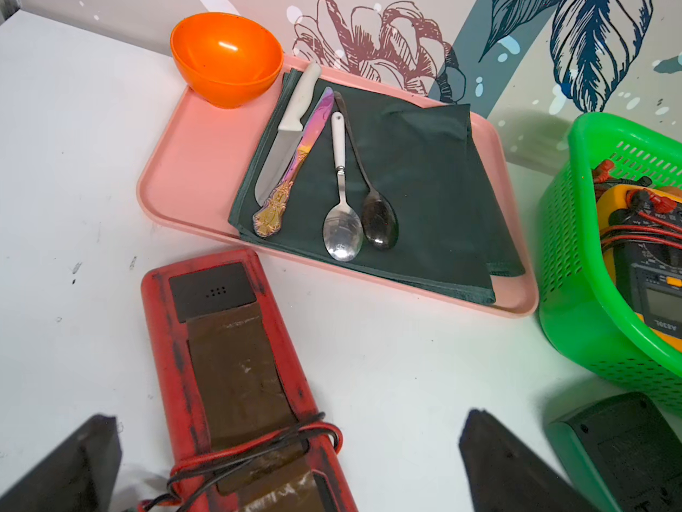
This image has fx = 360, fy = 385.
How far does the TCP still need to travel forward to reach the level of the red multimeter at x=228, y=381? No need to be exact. 94 millimeters
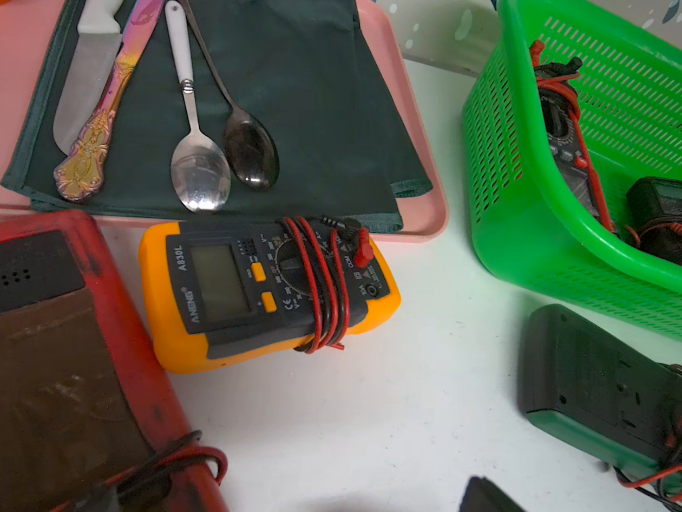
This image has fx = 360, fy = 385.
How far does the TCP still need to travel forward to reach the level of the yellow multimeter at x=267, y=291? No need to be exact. 100 millimeters
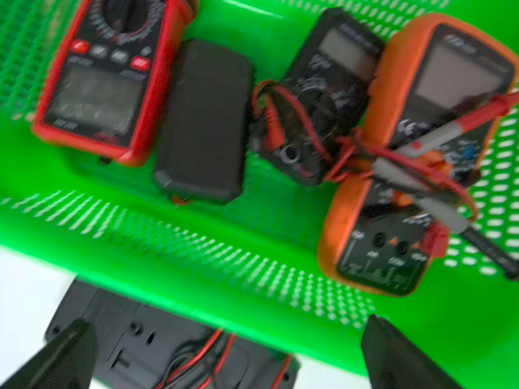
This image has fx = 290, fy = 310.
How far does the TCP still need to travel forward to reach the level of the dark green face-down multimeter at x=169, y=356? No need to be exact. 64 millimeters
